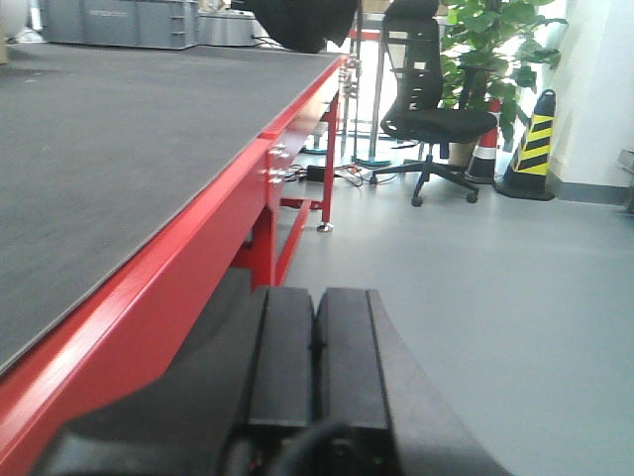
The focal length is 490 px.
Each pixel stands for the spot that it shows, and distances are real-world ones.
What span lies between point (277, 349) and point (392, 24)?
2999 mm

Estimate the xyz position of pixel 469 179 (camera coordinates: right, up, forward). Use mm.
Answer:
(1057, 223, 3204)

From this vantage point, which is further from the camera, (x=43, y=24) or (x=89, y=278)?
(x=43, y=24)

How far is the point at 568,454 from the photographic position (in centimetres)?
119.8

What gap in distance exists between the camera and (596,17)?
2681 millimetres

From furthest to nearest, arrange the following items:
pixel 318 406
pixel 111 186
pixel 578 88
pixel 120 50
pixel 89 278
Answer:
pixel 578 88, pixel 120 50, pixel 111 186, pixel 89 278, pixel 318 406

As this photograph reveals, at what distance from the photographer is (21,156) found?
625 millimetres

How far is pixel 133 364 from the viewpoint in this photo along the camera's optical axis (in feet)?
1.007

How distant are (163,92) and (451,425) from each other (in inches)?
44.79

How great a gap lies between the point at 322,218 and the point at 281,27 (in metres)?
0.941

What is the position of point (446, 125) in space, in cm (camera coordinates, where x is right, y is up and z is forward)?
(73.1, 46.9, 258.3)

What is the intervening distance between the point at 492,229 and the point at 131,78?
75.02 inches

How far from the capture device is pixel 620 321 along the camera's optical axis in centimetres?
176.1

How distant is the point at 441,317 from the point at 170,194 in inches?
55.09

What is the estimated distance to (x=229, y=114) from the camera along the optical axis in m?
0.942

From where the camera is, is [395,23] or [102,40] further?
[395,23]

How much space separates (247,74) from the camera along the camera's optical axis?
150.3cm

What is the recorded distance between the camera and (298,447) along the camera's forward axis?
71mm

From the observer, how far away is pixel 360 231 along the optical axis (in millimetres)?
2391

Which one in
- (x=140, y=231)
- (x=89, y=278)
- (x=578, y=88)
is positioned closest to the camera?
(x=89, y=278)

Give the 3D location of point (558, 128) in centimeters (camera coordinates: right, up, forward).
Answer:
(155.6, 53.2, 305.0)

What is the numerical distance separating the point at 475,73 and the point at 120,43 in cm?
198.5

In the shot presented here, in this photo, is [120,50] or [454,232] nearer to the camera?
[120,50]
